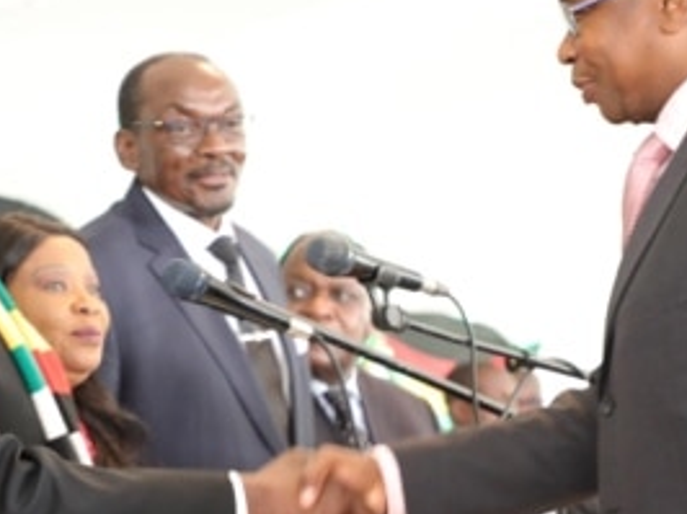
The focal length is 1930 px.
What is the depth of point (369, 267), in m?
4.02
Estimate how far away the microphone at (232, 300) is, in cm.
393.2
